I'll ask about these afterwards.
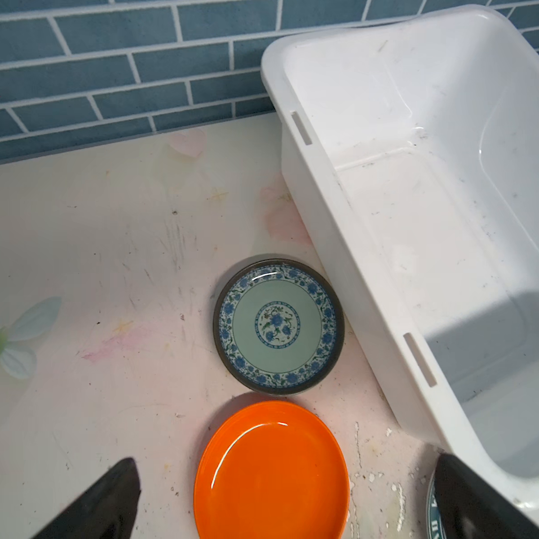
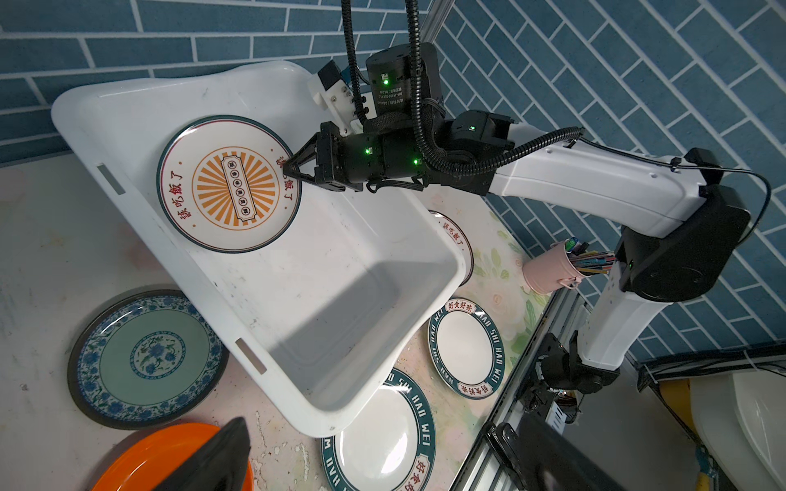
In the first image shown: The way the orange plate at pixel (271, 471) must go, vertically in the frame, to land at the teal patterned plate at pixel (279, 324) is up.
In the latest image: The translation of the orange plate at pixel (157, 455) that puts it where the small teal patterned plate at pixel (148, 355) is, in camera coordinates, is 4.0 cm to the left, 9.2 cm up and 3.7 cm forward.
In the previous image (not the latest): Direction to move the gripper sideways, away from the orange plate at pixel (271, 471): right.
